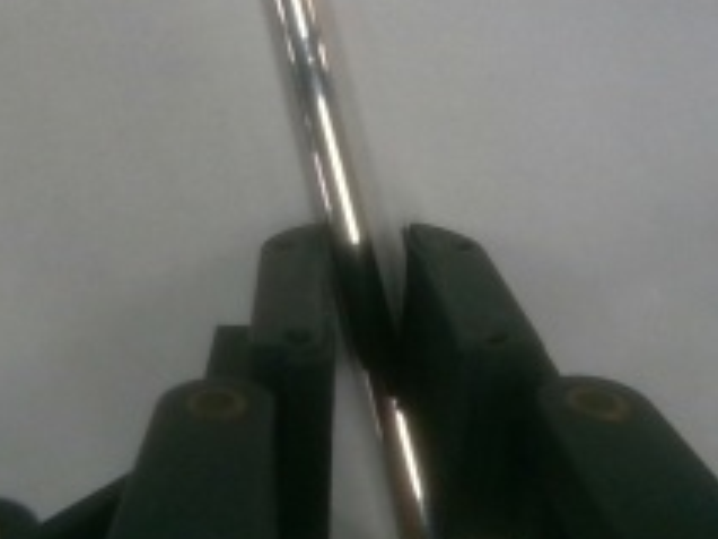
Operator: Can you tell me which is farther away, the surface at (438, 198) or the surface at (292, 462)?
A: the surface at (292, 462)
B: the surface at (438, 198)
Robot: B
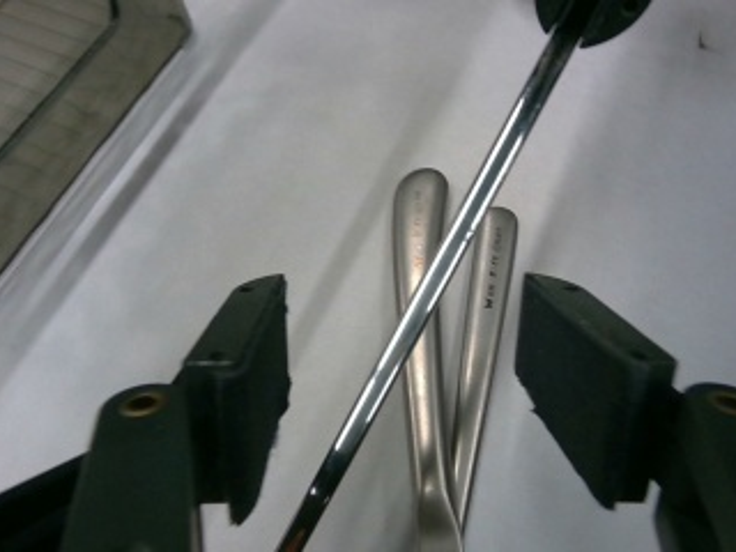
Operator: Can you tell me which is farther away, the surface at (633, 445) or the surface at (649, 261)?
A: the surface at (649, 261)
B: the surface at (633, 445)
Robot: A
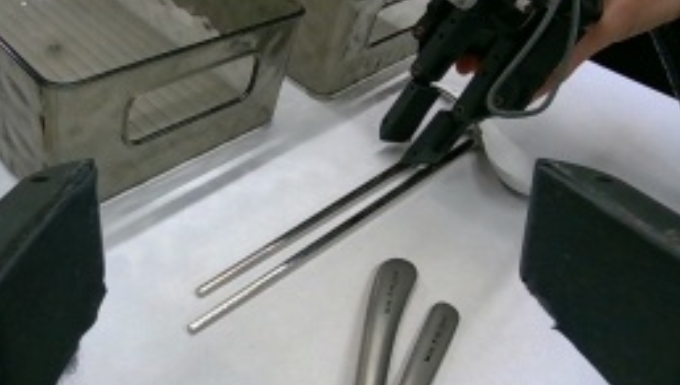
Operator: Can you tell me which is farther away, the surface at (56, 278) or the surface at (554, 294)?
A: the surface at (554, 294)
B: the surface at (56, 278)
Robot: A
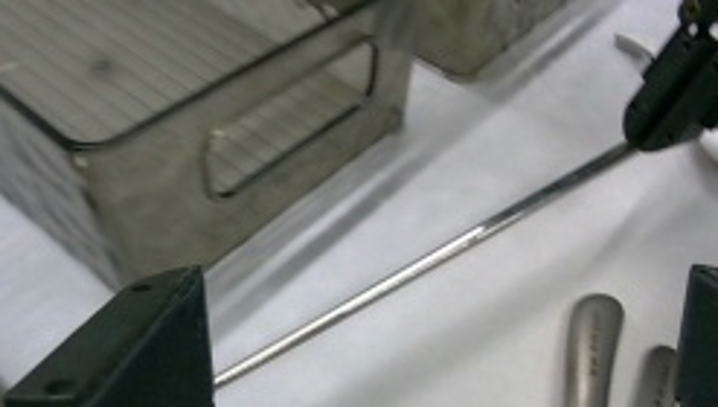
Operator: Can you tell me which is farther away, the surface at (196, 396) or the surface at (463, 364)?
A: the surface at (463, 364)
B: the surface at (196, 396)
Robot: A
